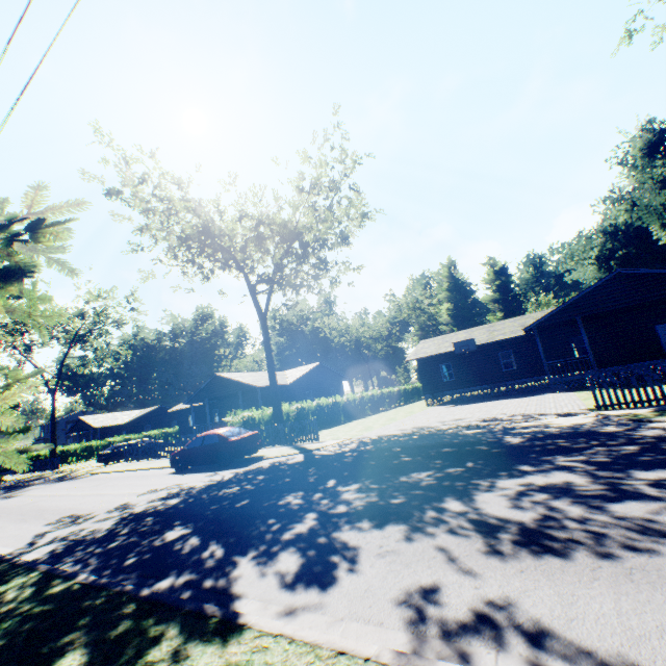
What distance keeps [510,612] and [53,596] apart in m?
5.76

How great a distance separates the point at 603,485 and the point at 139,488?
14783mm

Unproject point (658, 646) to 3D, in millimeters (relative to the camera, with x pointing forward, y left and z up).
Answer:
(2324, -2270, -2190)

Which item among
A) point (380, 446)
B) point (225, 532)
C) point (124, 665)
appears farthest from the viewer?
point (380, 446)

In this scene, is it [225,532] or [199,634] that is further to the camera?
[225,532]

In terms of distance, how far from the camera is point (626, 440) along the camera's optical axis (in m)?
7.51

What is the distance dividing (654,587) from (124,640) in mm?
4939

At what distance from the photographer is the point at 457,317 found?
61.2 metres

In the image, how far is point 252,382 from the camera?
31.3m

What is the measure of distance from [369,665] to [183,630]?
2.00 metres

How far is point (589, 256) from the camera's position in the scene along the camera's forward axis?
37062 millimetres

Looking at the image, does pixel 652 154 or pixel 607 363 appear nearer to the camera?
pixel 607 363

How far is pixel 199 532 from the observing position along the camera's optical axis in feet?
21.5

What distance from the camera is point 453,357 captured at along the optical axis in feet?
98.2

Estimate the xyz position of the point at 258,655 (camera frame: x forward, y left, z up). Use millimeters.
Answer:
(2770, 619, -2679)

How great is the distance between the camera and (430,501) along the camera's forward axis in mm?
5945

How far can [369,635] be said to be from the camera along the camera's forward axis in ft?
9.64

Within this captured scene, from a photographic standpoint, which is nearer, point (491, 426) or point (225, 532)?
point (225, 532)

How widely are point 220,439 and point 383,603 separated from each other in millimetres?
13528

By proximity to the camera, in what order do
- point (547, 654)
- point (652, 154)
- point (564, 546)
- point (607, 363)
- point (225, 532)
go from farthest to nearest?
point (652, 154), point (607, 363), point (225, 532), point (564, 546), point (547, 654)

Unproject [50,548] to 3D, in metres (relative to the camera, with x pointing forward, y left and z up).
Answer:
(7.25, 6.15, -4.70)

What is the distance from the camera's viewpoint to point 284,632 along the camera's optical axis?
2996mm

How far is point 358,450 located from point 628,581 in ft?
33.6
